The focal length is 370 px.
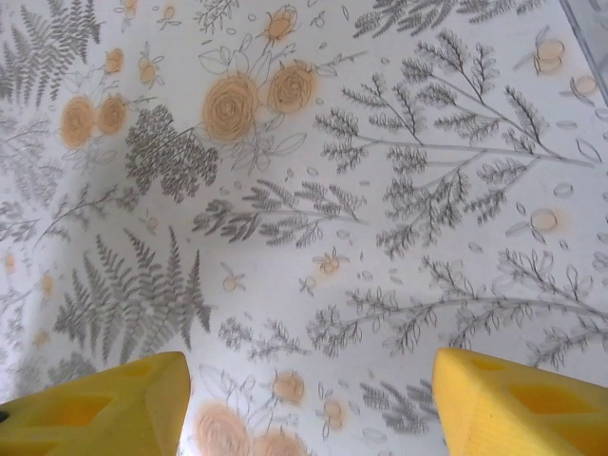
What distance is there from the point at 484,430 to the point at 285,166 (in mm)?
158

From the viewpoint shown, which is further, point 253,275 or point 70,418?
point 253,275

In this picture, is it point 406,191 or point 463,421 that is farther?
point 406,191

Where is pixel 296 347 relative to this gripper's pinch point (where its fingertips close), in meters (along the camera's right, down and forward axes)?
(-0.006, 0.027, 0.102)

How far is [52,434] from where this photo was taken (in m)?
0.059

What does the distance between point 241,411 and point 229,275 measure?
0.253 feet

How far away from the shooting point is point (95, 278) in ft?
0.883

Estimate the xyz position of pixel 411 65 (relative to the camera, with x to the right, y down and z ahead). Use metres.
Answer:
(0.050, -0.077, 0.175)

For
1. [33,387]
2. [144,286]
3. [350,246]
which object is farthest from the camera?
[33,387]

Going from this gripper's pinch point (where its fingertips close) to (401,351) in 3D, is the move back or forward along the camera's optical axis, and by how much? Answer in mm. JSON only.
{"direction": "forward", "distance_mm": 79}

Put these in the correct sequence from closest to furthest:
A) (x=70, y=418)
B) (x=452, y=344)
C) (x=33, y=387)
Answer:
(x=70, y=418), (x=452, y=344), (x=33, y=387)

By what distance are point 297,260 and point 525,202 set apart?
0.109 metres

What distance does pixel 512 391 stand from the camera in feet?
0.230

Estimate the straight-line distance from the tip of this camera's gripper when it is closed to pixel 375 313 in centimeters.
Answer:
9.1

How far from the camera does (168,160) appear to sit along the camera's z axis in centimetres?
24.1

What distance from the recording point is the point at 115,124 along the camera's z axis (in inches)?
10.46

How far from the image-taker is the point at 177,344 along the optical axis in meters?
0.232

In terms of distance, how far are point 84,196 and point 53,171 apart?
0.046 meters

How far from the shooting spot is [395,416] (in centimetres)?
17.1

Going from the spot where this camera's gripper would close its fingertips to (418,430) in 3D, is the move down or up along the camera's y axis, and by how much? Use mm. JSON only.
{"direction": "down", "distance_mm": 56}

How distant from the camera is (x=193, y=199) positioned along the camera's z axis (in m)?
0.231

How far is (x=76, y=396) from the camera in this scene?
7.1 cm

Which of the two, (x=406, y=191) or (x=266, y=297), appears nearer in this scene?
(x=406, y=191)

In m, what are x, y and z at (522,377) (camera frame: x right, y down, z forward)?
(0.043, 0.030, 0.073)

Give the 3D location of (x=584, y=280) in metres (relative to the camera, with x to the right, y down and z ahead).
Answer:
(0.108, 0.021, 0.142)

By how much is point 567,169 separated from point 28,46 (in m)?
0.408

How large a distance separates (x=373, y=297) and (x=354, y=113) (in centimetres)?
9.2
